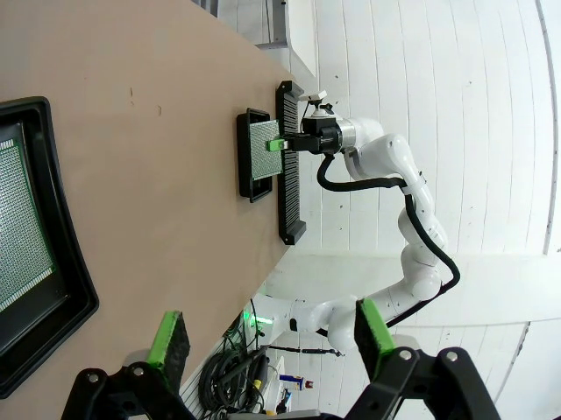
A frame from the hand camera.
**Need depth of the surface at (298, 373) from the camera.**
I'd estimate 2419 millimeters.

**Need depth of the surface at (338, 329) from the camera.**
I'd estimate 969 millimeters.

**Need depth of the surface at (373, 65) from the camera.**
I'd estimate 1847 millimeters.

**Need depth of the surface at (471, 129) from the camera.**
I'd estimate 1762 millimeters.

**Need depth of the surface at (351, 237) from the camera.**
I'd estimate 2099 millimeters.

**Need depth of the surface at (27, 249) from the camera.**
I'd estimate 198 millimeters.

